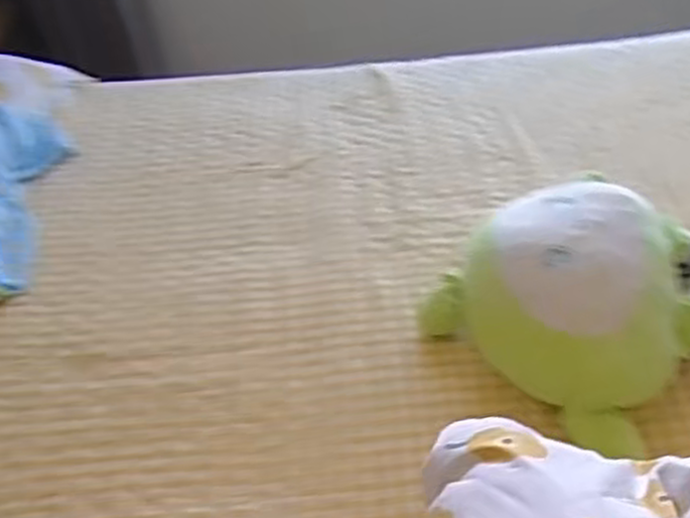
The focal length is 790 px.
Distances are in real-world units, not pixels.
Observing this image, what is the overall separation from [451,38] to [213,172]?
142.6cm

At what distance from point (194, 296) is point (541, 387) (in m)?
0.501

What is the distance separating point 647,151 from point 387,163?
413 millimetres

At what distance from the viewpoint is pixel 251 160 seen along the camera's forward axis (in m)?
1.371

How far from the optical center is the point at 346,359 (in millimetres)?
1046

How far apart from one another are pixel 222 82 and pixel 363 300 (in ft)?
2.113

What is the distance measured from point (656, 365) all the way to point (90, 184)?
36.92 inches

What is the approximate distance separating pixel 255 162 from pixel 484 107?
1.379 feet

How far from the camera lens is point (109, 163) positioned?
1.384 meters

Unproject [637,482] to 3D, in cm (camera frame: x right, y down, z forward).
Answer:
(23.1, 17.7, 62.5)

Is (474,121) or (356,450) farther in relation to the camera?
(474,121)

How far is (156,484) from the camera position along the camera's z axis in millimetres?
938

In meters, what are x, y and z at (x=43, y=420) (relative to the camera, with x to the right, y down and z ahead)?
(-0.382, 0.205, 1.009)

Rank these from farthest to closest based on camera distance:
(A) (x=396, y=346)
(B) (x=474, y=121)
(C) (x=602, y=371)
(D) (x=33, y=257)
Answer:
(B) (x=474, y=121) → (D) (x=33, y=257) → (A) (x=396, y=346) → (C) (x=602, y=371)

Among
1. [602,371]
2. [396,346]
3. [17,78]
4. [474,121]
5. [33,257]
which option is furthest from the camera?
[17,78]

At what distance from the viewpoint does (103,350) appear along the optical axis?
1.090 meters

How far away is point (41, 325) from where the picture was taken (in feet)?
3.690

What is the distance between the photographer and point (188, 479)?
36.99 inches

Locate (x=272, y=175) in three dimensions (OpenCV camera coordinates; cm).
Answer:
(-12.2, -14.0, 133.5)

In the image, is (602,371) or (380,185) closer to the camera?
(602,371)

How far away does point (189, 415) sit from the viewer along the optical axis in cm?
100.6

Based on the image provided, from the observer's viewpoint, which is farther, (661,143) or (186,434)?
(661,143)

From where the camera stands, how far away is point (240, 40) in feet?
7.786
